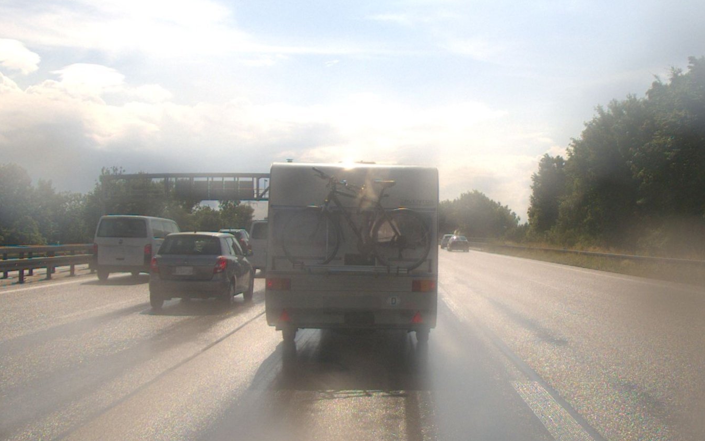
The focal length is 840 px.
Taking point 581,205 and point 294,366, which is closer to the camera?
point 294,366

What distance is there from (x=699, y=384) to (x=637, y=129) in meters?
37.3

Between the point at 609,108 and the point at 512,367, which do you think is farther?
the point at 609,108

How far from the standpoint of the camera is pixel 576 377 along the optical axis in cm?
891

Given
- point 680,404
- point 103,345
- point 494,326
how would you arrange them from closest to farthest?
point 680,404 → point 103,345 → point 494,326

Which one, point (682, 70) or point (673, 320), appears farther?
point (682, 70)

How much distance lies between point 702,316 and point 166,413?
12.0m

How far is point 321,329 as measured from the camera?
10829 mm

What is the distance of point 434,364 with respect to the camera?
10.2 meters

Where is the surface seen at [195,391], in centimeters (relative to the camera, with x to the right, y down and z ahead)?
(-149, 155, 811)

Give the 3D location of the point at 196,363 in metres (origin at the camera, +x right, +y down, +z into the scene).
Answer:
(-1.79, 1.58, 9.91)

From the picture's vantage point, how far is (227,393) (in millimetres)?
8112

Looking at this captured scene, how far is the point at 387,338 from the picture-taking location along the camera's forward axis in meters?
10.3

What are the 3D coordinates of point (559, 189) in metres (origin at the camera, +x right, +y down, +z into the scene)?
(18.91, -2.71, 75.81)

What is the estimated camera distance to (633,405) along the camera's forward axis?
740 cm

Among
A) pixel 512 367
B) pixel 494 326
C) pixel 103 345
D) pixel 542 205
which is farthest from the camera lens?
pixel 542 205

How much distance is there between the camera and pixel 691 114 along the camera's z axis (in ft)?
113

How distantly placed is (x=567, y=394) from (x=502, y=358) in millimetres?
2375

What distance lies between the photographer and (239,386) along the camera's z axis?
8532 millimetres

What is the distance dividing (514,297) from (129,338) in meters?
10.7

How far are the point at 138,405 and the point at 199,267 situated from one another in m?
8.74

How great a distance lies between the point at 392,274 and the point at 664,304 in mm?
11145

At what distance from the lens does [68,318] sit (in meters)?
15.0
